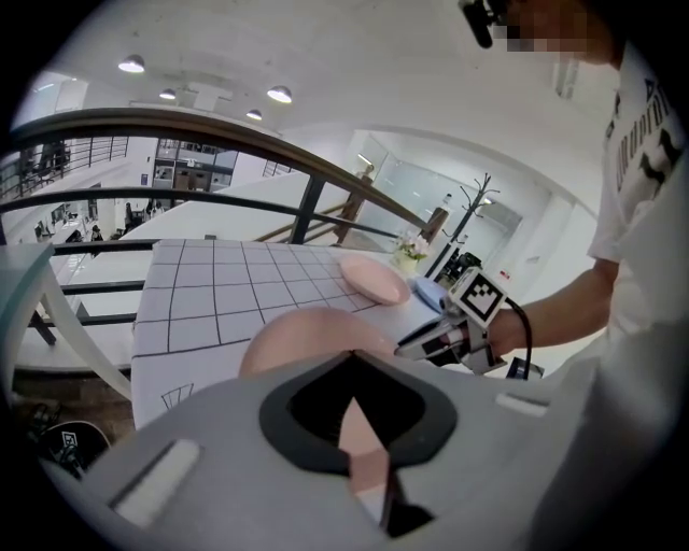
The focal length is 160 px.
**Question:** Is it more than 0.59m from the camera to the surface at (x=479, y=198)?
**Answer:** yep

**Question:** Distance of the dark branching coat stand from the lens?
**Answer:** 1.21m

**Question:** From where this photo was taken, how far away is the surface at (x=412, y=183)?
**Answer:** 3.55m

